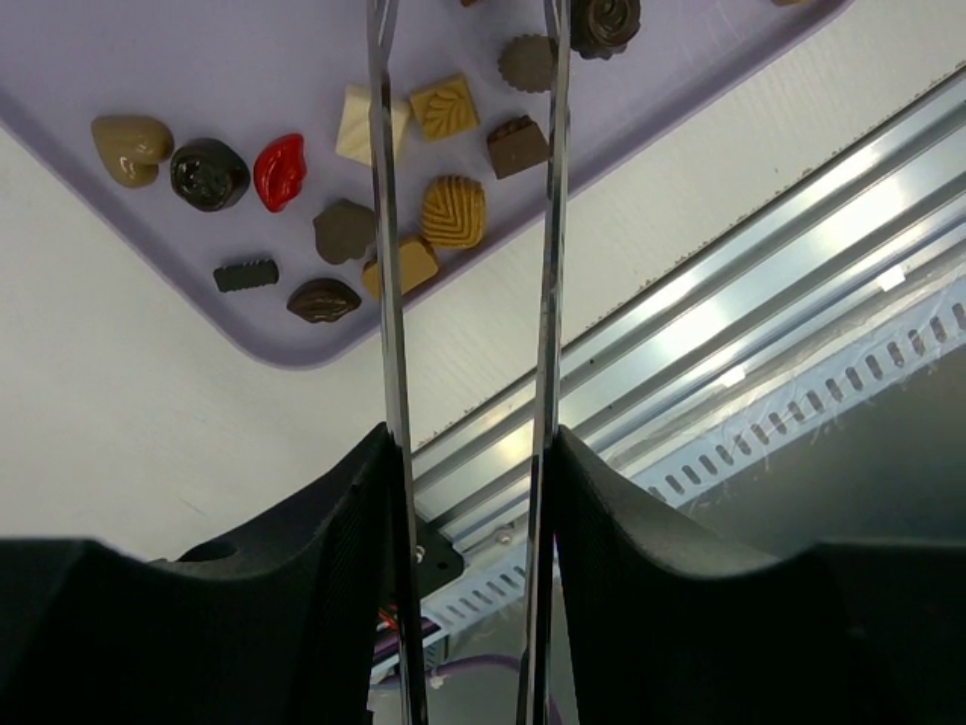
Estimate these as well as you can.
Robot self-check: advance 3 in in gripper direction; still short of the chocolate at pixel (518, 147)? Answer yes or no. Yes.
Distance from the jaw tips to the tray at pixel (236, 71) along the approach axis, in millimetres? About 149 mm.
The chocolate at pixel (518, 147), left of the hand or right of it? That's right.
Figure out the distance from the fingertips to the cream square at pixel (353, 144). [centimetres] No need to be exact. That's about 14 cm.
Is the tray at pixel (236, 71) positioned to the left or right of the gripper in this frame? Left!
